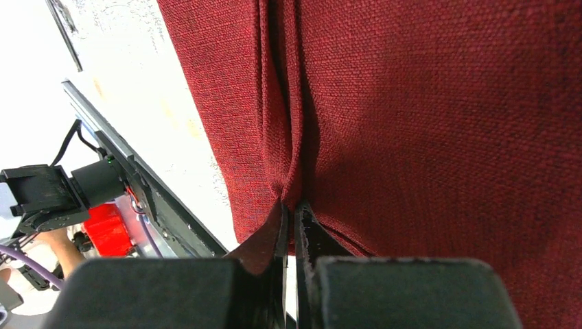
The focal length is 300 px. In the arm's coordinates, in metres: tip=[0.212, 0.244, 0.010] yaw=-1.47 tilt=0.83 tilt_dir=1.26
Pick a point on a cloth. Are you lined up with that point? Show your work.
Cloth: pixel (390, 110)
Going straight down, the gripper lands at: (295, 201)
Error right in the picture ≈ 0.045 m
Error up in the picture ≈ 0.064 m
Picture right, in the arm's axes = (cos(yaw), sin(yaw)) = (cos(-1.47), sin(-1.47)) = (0.101, -0.995)
Picture up, in the arm's axes = (-sin(yaw), cos(yaw)) = (0.995, 0.101)
Move = error right * picture right + error up * picture up = 0.045 * (0.101, -0.995) + 0.064 * (0.995, 0.101) = (0.068, -0.038) m
Goal = tip + move = (0.212, 0.244) + (0.068, -0.038) = (0.280, 0.206) m
Length of the move = sqrt(0.068^2 + (-0.038)^2) = 0.078 m
Lined up (within 0.02 m)? 0.078 >= 0.02, so no
